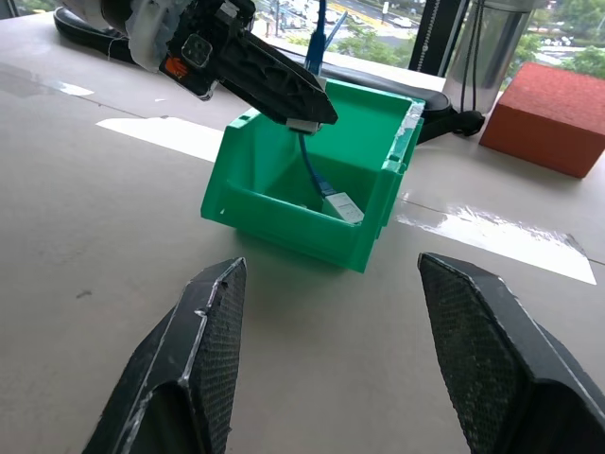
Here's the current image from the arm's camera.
Which is nearer to us in this shot, the bin at (285, 213) or the spot at (69, 213)? -> bin at (285, 213)
How far does the camera sit from the greyish-white block at (345, 207)? I need it in inches. Just the number. -> 11.6
Between the spot at (448, 328) and the spot at (238, 124), what's closest to the camera? -> spot at (448, 328)
From where this photo was taken, how far away is the spot at (479, 168)? I need it in inches. Just the number. -> 16.7
Please identify which of the spot at (218, 404) and the spot at (90, 166) is nearest the camera. -> spot at (218, 404)
